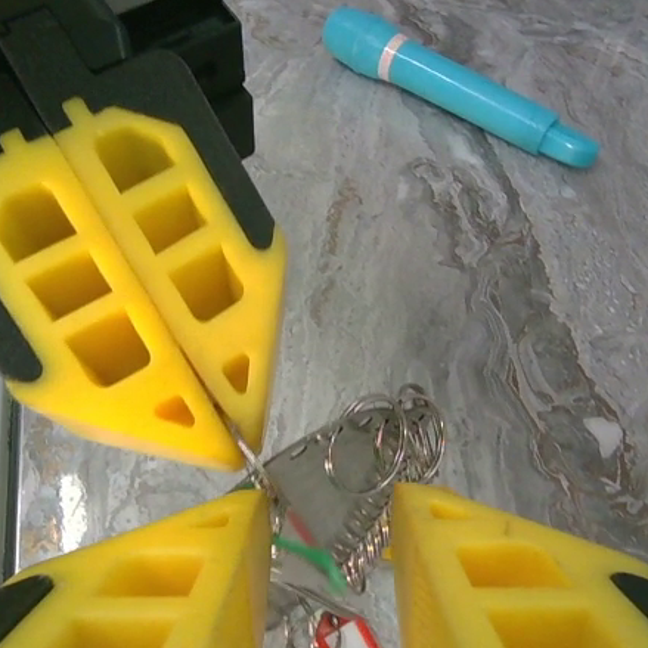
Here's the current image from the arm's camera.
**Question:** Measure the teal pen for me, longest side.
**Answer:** 23.2 cm

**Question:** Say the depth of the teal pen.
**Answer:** 44.9 cm

